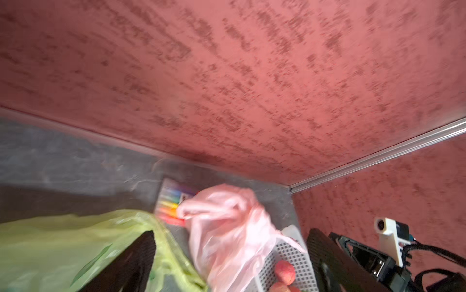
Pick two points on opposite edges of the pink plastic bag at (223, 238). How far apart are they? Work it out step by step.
Real span ≈ 19.1 cm
Edges: (193, 258), (267, 212)
Span in pixels = sqrt((267 - 193)^2 + (258 - 212)^2) = 87 px
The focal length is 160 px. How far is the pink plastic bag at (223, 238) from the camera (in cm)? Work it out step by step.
Distance = focal length * real span / span in pixels = 160 * 19.1 / 87 = 35.1 cm
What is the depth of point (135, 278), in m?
0.080
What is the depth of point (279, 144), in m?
0.510
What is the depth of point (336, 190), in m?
0.772
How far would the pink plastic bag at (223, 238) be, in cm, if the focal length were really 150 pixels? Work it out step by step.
Distance = focal length * real span / span in pixels = 150 * 19.1 / 87 = 32.9 cm
